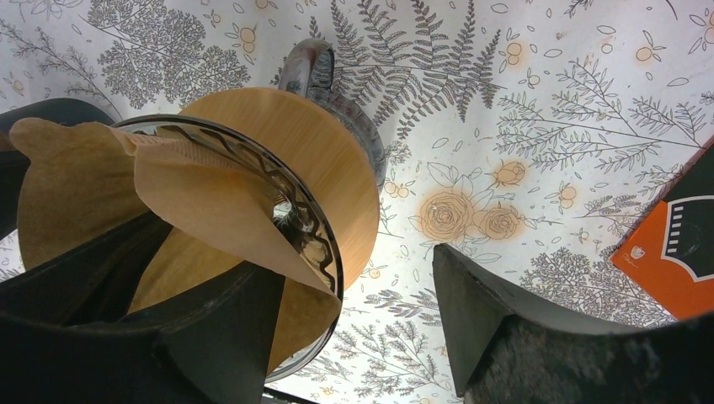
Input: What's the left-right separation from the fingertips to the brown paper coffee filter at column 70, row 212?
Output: 0.097 metres to the left
